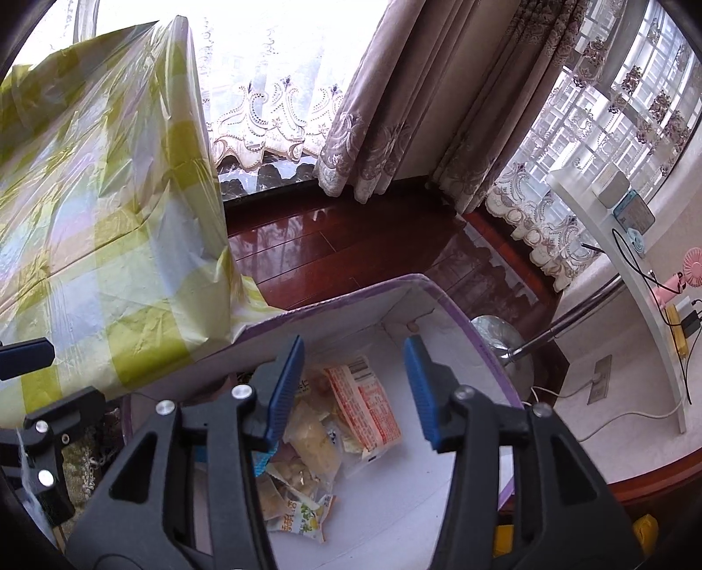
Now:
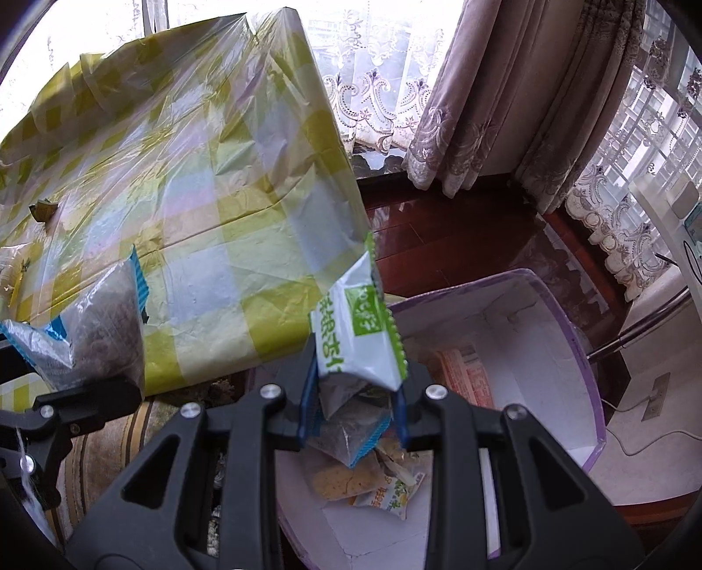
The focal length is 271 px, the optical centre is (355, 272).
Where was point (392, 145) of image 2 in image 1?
[303, 153]
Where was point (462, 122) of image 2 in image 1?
[374, 127]
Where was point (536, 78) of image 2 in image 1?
[457, 80]
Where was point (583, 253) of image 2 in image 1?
[507, 249]
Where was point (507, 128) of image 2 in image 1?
[423, 131]
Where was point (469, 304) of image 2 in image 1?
[356, 316]
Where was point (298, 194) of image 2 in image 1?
[157, 214]
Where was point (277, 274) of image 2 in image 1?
[136, 299]
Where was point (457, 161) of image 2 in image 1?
[369, 165]
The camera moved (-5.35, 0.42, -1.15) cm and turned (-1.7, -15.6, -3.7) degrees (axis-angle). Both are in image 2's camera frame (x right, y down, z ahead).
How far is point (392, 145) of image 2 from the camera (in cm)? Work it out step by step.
In image 1: (303, 153)
Lens distortion: too large to triangulate
Estimated depth ≈ 108.3 cm
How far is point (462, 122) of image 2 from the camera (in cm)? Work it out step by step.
In image 1: (374, 127)
Lens distortion: too large to triangulate
Estimated depth ≈ 79.2 cm
